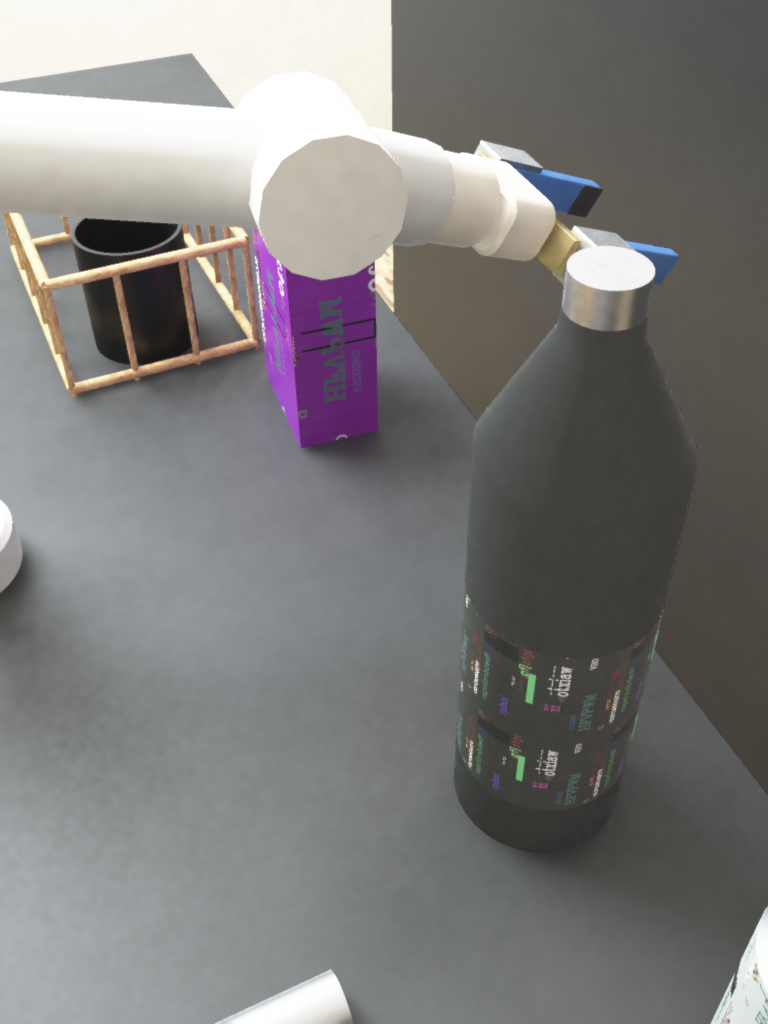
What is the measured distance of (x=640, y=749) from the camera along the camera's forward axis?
1.941ft

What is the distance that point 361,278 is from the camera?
0.709 m

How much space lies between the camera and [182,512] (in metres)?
0.738

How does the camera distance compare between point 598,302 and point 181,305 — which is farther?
point 181,305

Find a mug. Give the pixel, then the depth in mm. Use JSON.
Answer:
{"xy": [140, 288], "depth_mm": 822}

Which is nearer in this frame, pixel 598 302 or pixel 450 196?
pixel 598 302

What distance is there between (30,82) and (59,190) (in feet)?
3.168

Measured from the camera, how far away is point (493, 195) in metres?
0.559

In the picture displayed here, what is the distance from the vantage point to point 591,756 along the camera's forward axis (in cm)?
49.3

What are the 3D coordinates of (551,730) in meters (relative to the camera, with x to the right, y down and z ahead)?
(0.074, 0.097, 0.476)

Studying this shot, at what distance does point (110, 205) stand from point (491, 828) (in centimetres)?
35.5

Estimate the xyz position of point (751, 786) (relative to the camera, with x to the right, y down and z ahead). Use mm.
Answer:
(197, 147, 574)

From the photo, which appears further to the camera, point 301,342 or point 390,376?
point 390,376

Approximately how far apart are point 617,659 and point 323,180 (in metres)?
0.242

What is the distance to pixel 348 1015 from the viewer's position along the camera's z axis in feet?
1.535

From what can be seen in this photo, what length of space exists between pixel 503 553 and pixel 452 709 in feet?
0.710

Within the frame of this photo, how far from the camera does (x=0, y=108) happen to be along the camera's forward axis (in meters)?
0.467

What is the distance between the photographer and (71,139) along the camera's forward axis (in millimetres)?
467
